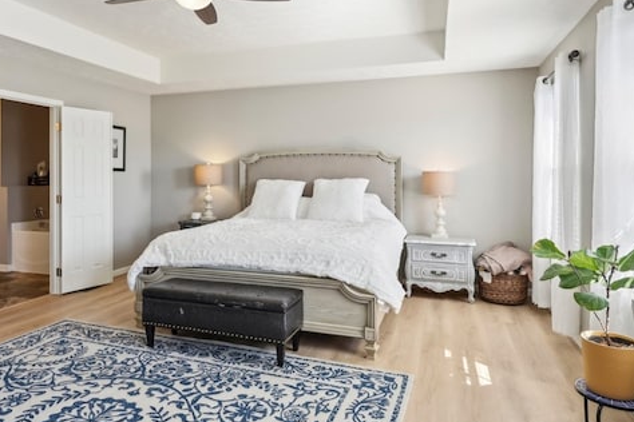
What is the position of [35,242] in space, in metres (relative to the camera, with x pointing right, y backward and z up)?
(-3.71, -5.73, -0.41)

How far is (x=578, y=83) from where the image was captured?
333 cm

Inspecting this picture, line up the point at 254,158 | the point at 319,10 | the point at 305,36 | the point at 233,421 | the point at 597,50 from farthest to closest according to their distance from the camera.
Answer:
the point at 254,158 > the point at 305,36 > the point at 319,10 > the point at 597,50 > the point at 233,421

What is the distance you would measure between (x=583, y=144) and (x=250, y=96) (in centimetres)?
376

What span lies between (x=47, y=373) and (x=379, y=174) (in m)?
3.74

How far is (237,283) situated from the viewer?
10.8 ft

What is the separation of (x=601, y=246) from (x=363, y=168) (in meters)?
3.05

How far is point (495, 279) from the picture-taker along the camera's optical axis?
4702 millimetres

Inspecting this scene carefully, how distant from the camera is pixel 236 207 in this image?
5.86 m

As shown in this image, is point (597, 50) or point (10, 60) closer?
point (597, 50)

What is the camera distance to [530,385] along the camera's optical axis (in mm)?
2858

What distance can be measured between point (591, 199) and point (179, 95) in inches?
192

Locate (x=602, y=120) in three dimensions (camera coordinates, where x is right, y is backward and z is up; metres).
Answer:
(1.58, -2.67, 0.51)

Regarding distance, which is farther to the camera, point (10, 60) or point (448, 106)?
point (448, 106)

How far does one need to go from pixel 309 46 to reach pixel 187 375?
3.49 m

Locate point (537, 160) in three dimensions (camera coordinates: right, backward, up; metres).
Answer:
(2.01, -4.37, 0.47)

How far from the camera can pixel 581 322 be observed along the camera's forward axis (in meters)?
3.43

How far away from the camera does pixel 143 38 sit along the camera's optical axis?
4456 millimetres

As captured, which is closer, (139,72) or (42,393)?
(42,393)

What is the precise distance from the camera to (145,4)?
359cm

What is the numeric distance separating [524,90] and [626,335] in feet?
10.4

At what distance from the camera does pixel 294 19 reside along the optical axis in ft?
13.1

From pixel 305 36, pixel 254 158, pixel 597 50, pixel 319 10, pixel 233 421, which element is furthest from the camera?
pixel 254 158
